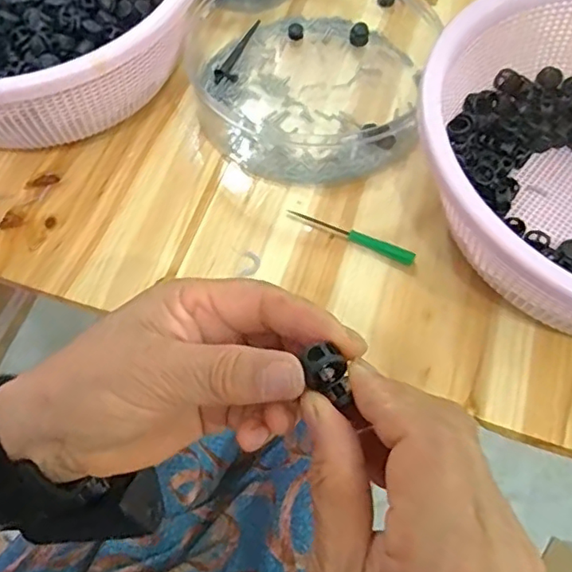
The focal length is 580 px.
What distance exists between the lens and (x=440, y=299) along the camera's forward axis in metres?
0.398

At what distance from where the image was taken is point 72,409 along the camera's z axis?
0.221m

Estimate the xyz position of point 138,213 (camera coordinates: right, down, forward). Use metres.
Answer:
(-0.111, -0.055, 0.436)

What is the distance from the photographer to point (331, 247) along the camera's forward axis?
1.374ft

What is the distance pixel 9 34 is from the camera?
42.7 cm

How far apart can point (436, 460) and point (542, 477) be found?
3.662ft

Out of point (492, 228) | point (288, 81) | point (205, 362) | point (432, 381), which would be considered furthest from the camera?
point (288, 81)

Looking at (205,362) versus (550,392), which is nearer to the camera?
(205,362)

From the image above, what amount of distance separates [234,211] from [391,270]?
125 mm

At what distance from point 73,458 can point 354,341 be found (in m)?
0.128

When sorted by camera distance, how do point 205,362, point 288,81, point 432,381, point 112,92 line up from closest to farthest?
point 205,362 → point 432,381 → point 112,92 → point 288,81

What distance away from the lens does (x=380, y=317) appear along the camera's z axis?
1.284ft

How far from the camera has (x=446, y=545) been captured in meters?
0.155

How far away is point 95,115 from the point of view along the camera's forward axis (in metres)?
0.428

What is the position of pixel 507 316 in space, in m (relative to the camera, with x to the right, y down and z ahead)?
(0.151, 0.021, 0.394)

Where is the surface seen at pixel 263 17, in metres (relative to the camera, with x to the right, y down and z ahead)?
(-0.021, -0.247, 0.532)

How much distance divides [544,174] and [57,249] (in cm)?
37.0

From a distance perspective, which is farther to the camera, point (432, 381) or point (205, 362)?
point (432, 381)

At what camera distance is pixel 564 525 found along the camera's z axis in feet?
3.511

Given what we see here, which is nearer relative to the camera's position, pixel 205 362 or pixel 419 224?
pixel 205 362

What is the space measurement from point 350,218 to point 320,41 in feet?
0.633

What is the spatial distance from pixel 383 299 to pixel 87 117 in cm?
25.2

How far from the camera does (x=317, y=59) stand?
1.676 ft
